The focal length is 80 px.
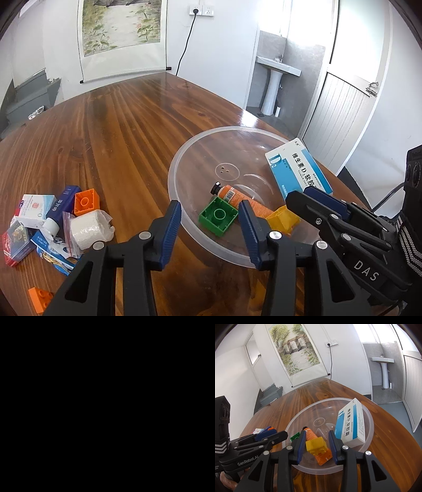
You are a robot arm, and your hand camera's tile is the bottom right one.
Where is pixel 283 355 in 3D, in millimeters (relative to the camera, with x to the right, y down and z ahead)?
(-605, -1028, 1059)

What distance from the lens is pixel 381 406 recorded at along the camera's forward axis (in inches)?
40.85

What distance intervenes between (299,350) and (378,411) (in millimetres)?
1334

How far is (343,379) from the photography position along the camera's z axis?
3.574ft

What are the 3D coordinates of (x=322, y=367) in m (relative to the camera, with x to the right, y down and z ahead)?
(0.086, -0.682, 1.072)

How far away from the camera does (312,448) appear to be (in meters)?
0.12

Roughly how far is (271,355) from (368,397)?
1960mm

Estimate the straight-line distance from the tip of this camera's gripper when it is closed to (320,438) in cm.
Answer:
1.0

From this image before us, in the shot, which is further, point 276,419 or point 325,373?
point 325,373

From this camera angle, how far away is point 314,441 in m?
0.13

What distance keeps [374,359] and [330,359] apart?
1.16 m

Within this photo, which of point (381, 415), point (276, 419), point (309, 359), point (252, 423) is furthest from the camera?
point (309, 359)

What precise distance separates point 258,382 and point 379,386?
10.602 feet

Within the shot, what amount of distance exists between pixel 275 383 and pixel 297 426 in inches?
67.08

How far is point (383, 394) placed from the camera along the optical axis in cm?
122.2

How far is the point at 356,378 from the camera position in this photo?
1.01 metres

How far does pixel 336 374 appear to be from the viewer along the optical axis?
3.533ft

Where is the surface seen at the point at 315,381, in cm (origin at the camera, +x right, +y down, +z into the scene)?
(-1.1, -28.4, 69.8)

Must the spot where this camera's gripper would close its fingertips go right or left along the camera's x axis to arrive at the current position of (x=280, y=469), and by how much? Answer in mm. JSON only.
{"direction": "left", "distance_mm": 31}

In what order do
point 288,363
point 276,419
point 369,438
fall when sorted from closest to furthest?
point 369,438
point 276,419
point 288,363

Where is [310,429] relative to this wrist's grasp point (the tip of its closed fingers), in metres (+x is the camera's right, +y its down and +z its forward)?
(-0.018, 0.007, 0.071)

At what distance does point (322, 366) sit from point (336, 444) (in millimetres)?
1222

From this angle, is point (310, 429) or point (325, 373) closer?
point (310, 429)

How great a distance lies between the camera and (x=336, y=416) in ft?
0.75

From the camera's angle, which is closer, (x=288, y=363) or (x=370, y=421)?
(x=370, y=421)

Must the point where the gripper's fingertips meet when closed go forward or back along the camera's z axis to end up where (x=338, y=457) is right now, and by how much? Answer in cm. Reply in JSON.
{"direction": "back", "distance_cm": 6.2}

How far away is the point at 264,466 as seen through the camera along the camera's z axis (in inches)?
1.81
